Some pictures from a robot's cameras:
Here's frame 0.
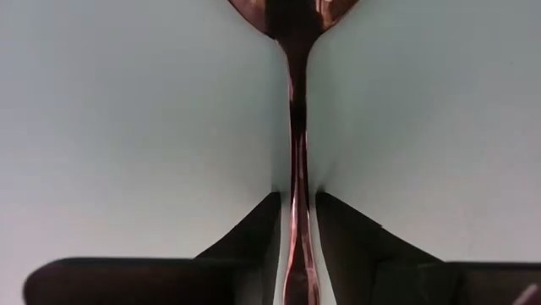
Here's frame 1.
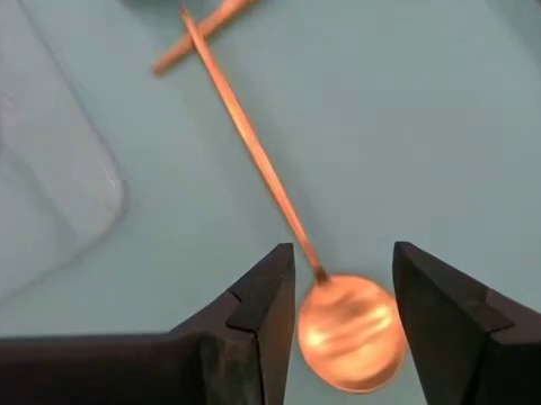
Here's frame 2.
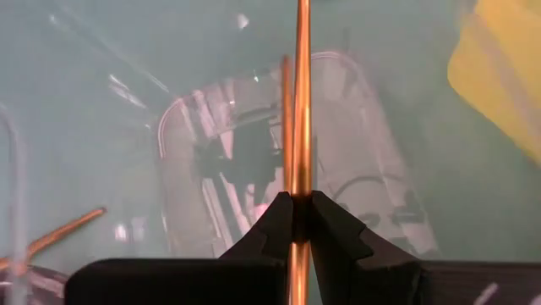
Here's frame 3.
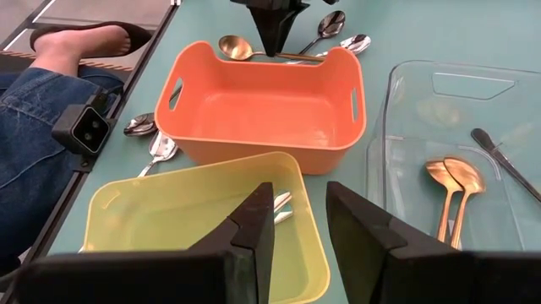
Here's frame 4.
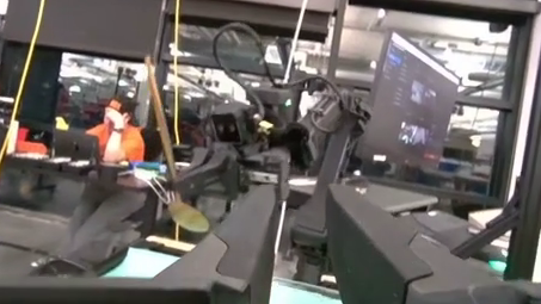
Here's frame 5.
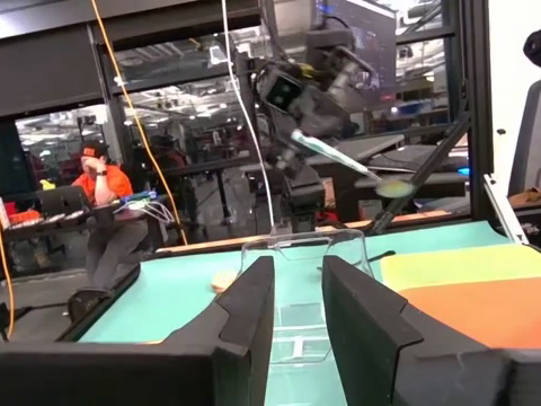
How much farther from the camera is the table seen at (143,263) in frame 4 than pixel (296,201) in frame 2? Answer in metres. 0.648m
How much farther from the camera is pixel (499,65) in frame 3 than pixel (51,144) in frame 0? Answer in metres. 0.296m
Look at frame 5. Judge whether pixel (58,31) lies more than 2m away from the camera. Yep
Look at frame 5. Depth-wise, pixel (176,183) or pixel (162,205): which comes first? Pixel (162,205)
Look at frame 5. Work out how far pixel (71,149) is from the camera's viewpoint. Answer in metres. 3.443m
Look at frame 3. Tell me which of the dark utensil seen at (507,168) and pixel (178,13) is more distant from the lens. Pixel (178,13)
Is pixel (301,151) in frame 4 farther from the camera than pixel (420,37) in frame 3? Yep
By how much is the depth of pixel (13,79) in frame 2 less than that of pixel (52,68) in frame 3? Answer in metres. 0.267m
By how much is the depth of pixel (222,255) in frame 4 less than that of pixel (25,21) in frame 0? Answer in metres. 0.021m
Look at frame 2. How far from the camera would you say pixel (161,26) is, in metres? 0.213m
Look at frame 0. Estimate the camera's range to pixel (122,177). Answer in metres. 0.118m
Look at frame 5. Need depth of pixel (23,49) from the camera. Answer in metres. 3.065m
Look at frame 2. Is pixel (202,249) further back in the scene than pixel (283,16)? Nope
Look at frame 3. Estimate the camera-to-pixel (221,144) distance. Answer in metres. 0.253m
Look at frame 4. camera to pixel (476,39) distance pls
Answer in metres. 3.388m
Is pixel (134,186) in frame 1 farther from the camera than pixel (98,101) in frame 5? Nope
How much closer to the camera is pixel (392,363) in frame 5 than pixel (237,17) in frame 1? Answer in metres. 0.140m
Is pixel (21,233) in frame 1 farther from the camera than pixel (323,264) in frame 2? Yep
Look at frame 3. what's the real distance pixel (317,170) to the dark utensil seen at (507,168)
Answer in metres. 0.225m
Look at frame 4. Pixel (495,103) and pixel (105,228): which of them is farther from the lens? Pixel (495,103)
